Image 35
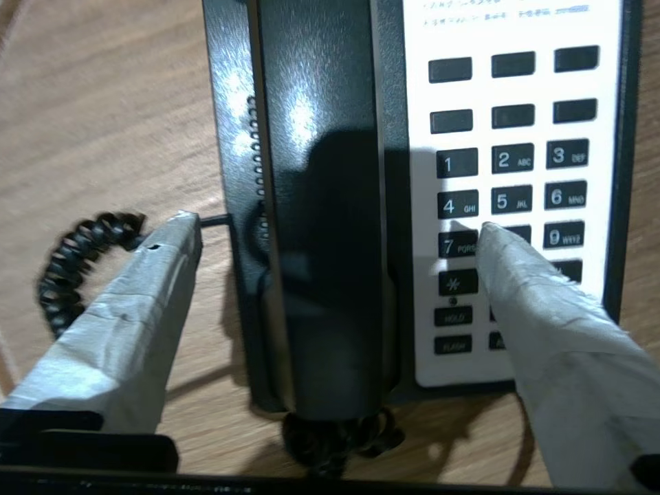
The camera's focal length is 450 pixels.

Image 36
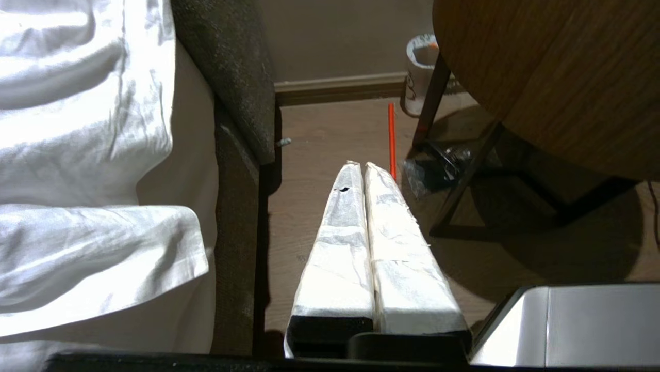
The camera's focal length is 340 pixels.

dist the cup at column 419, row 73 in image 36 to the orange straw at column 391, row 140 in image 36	19 cm
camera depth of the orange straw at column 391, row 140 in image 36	88 cm
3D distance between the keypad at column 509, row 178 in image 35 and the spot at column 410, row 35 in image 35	6 cm
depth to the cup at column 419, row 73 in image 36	74 cm
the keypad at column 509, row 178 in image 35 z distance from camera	17 cm
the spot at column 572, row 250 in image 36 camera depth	69 cm
